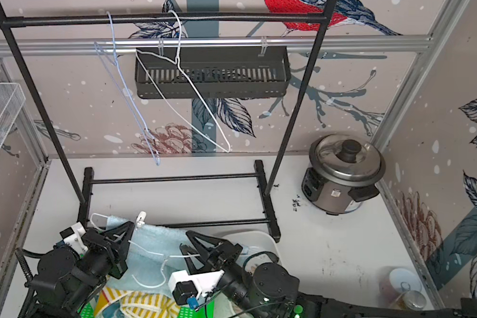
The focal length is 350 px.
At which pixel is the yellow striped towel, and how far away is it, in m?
(150, 311), 0.819 m
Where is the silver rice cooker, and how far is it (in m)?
(345, 169), 0.945 m
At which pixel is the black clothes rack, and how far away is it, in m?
(160, 8), 0.912 m
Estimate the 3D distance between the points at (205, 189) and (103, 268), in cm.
56.0
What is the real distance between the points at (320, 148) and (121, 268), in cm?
66.7
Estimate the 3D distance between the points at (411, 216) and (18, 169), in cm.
126.0
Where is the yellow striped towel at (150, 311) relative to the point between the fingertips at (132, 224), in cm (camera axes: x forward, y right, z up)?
9.1, 2.6, -21.7
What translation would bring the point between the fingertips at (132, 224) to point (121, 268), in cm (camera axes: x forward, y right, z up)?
-5.5, -1.2, -7.9
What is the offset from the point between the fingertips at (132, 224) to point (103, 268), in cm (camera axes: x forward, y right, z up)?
-9.0, -4.0, -7.0
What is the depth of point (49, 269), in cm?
54.0
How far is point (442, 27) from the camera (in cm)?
89.5
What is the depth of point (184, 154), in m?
1.28
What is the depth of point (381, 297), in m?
0.91
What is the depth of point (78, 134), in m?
1.22
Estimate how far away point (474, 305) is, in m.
0.45
